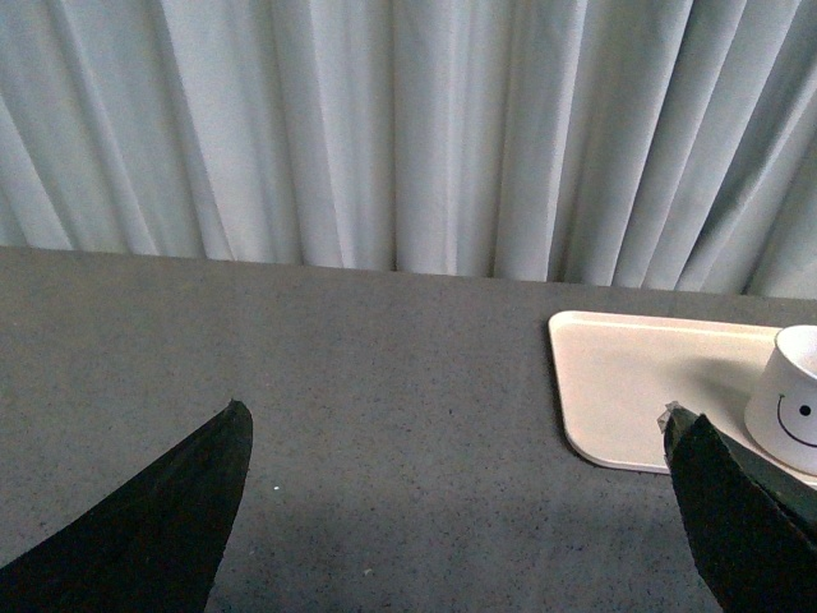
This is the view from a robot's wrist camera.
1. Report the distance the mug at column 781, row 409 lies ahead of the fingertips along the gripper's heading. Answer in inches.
8.5 inches
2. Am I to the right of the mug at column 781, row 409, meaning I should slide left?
No
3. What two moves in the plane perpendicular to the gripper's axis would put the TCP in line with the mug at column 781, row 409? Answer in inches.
Right 10.8 inches and down 7.2 inches
